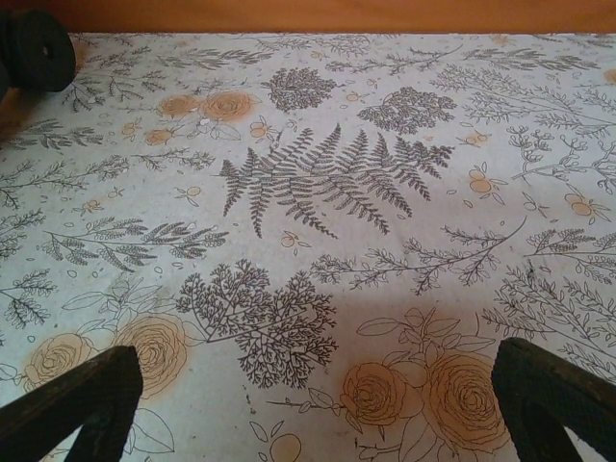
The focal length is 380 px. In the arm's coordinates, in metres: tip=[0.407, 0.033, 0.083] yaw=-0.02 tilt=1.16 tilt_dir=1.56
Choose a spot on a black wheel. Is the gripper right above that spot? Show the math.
Black wheel: pixel (43, 49)
Spot straight below the gripper: (320, 427)
Offset right in the image ≈ -0.207 m
Offset up in the image ≈ 0.259 m
Image right, in the arm's axes = (cos(yaw), sin(yaw)) = (cos(-0.02), sin(-0.02)) = (1.000, -0.020)
Image up, in the arm's axes = (-sin(yaw), cos(yaw)) = (0.020, 1.000)
Move = offset right · image right + offset up · image up = -0.207 · (1.000, -0.020) + 0.259 · (0.020, 1.000) = (-0.202, 0.263) m
Goal = tip + move = (0.407, 0.033) + (-0.202, 0.263) = (0.205, 0.296) m
Length of the move = √((-0.202)² + 0.263²) = 0.332 m
Lined up (within 0.02 m)? 0.332 ≥ 0.02, so no
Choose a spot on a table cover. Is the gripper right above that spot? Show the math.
Table cover: pixel (318, 184)
Spot straight below the gripper: (320, 427)
Offset right in the image ≈ 0.002 m
Offset up in the image ≈ 0.138 m
Image right, in the arm's axes = (cos(yaw), sin(yaw)) = (cos(-0.02), sin(-0.02)) = (1.000, -0.020)
Image up, in the arm's axes = (-sin(yaw), cos(yaw)) = (0.020, 1.000)
Move = offset right · image right + offset up · image up = 0.002 · (1.000, -0.020) + 0.138 · (0.020, 1.000) = (0.005, 0.138) m
Goal = tip + move = (0.407, 0.033) + (0.005, 0.138) = (0.412, 0.171) m
Length of the move = √(0.005² + 0.138²) = 0.138 m
Lined up (within 0.02 m)? 0.138 ≥ 0.02, so no
